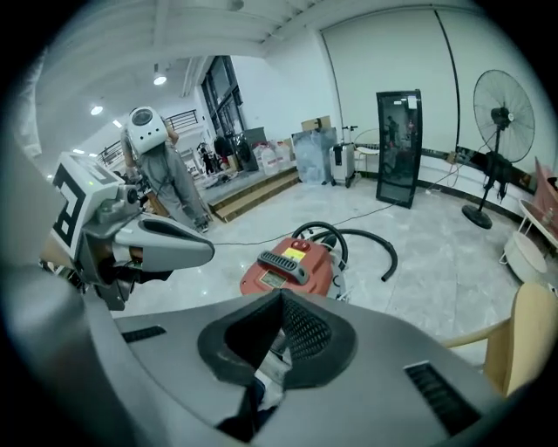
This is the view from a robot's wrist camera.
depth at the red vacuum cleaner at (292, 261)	29.4 centimeters
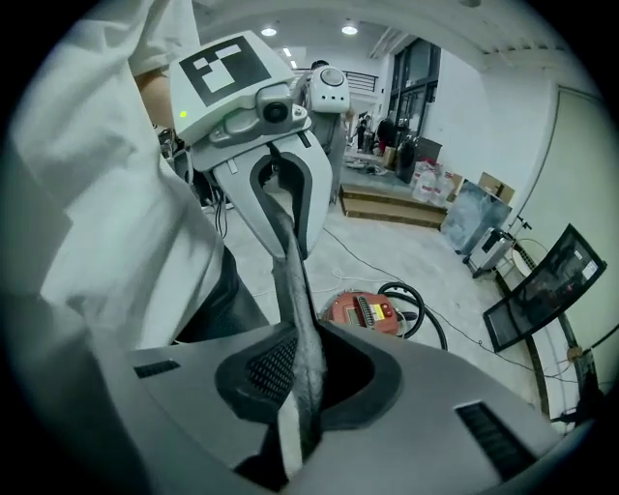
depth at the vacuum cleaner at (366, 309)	47.1 centimeters
